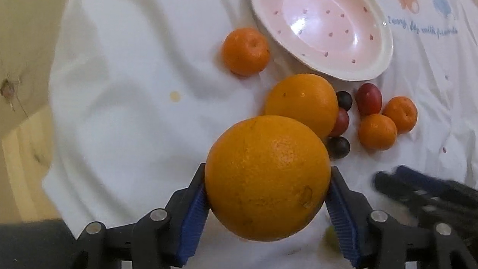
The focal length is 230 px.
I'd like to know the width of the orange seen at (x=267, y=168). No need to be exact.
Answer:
Approx. 6 centimeters
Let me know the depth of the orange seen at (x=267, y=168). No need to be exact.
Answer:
Approx. 9 centimeters
